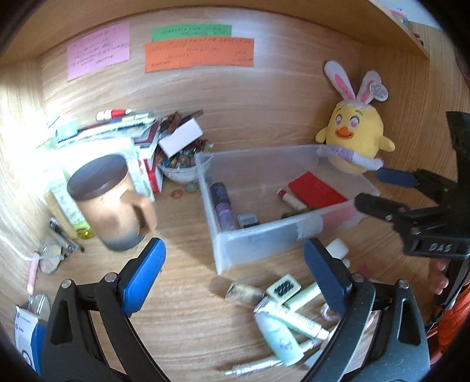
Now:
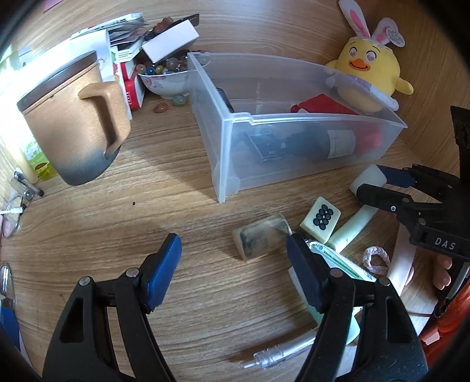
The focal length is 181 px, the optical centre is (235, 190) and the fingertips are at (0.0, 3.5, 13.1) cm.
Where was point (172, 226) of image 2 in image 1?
[187, 288]
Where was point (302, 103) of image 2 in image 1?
[289, 183]
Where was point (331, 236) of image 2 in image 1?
[288, 300]
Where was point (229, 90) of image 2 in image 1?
[229, 181]
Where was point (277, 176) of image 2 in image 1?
[258, 255]
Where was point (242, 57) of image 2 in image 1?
[238, 153]
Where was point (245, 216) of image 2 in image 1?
[235, 283]
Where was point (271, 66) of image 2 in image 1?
[262, 157]
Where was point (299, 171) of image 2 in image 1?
[274, 251]
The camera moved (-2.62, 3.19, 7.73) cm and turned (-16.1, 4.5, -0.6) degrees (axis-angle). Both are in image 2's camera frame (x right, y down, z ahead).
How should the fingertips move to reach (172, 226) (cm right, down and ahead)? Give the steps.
In image 1: (187, 288)
Lens distortion: too large to triangulate
Estimated depth: about 12.9 cm
Right of the camera: about -4.7 cm
Down from the camera: about 2.7 cm
From the fingertips = (right, down, depth) - fingertips = (-4.7, 2.7, 12.9) - (0.0, 3.5, 13.1) = (-4.7, -0.8, -0.2) cm
Between the fingers? maybe
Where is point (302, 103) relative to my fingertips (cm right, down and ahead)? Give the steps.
In image 1: (289, 183)
Lens distortion: too large to triangulate
Estimated depth: about 25.2 cm
Right of the camera: about 10.7 cm
Down from the camera: about -13.9 cm
From the fingertips = (right, down, depth) - fingertips = (10.7, -13.9, 25.2) - (0.0, 3.5, 13.1) = (10.7, -17.4, 12.1) cm
Between the fingers? no
